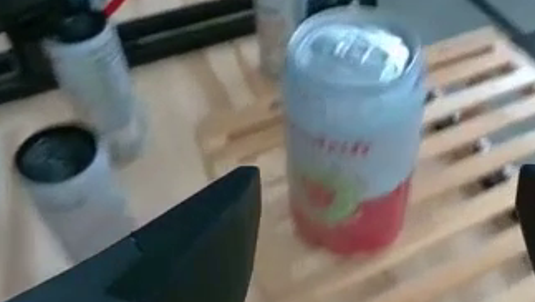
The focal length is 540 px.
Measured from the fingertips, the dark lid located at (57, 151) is 0.323 meters away.
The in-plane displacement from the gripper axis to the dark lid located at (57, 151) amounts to 0.207 meters left and 0.101 meters down.
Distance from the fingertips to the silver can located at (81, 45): 0.414 meters.
